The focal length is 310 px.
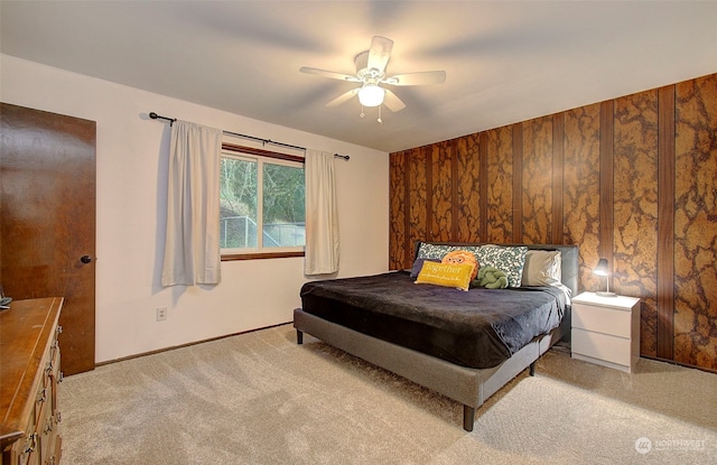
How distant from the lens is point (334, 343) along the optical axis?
108 inches

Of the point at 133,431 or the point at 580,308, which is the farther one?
the point at 580,308

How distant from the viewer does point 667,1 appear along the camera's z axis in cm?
175

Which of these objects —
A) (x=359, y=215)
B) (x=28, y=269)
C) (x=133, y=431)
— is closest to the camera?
(x=133, y=431)

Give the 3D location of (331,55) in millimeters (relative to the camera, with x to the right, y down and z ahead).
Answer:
(-203, -1311, 2316)

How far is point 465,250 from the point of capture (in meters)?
3.59

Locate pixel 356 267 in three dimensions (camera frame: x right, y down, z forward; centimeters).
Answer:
(-3, 53, 477)

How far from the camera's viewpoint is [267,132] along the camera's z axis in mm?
3768

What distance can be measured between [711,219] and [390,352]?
2.87 meters

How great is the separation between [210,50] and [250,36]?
39cm

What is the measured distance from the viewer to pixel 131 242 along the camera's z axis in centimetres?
288

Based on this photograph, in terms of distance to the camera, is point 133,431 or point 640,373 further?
point 640,373

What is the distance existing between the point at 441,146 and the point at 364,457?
391 cm

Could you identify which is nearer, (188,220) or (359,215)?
(188,220)

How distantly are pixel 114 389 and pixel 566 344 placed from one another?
159 inches

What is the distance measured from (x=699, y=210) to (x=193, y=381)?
436 cm

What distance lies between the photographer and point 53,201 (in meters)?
2.46

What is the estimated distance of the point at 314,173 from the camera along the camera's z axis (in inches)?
161

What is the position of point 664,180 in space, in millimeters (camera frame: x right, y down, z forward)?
(2725, -458, 2781)

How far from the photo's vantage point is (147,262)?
2.96m

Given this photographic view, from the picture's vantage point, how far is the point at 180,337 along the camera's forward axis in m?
3.13

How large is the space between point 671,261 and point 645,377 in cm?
104

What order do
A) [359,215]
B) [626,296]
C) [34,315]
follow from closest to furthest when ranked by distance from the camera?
[34,315]
[626,296]
[359,215]
